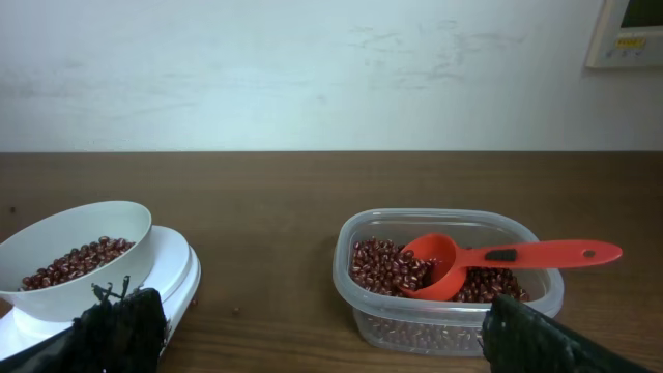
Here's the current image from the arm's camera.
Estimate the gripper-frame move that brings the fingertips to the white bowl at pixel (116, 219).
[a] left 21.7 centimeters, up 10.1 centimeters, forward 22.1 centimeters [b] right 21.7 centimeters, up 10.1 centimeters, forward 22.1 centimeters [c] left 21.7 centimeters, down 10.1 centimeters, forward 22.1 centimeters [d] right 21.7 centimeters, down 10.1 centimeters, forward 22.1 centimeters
[c]
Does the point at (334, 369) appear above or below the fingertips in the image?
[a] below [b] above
[a]
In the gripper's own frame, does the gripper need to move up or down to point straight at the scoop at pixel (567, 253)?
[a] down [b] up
[a]
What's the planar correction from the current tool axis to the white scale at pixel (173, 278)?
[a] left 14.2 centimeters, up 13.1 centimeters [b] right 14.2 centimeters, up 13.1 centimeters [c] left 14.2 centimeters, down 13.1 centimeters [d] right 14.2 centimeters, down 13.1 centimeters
[c]
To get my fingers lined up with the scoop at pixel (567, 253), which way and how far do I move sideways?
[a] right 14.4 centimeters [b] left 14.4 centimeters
[a]
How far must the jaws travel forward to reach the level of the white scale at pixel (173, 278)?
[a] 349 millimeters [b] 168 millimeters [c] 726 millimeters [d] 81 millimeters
[b]
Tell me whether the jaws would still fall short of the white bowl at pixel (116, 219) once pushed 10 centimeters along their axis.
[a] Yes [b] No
[a]
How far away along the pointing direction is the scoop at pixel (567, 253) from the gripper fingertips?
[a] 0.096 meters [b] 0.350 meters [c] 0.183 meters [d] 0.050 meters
[a]
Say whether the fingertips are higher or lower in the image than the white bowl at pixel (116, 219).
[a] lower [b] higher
[a]
